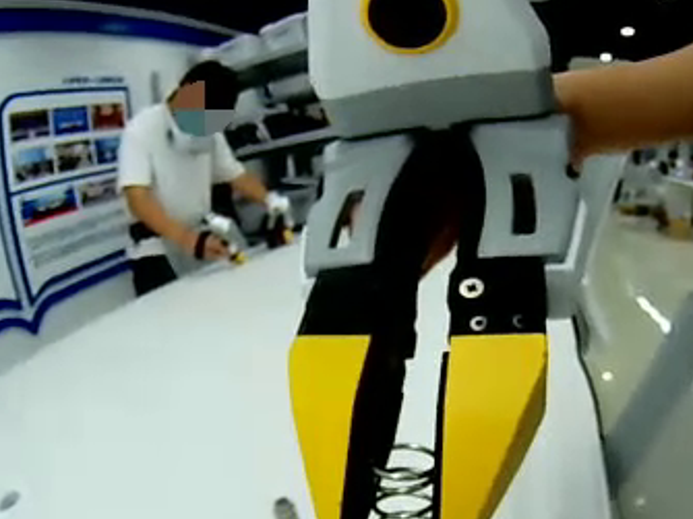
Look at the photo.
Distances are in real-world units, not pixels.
The point at [373, 127] and the point at [294, 42] are 8.4 feet apart.
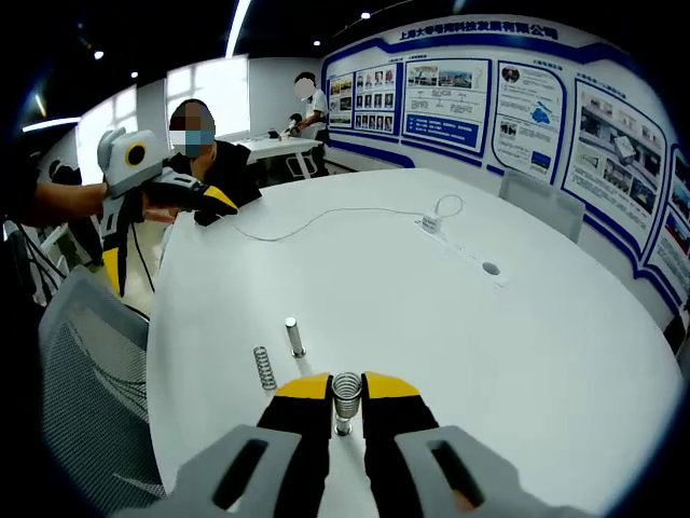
The point at [418, 315] and the spring at [346, 401] are 0.7 feet apart.
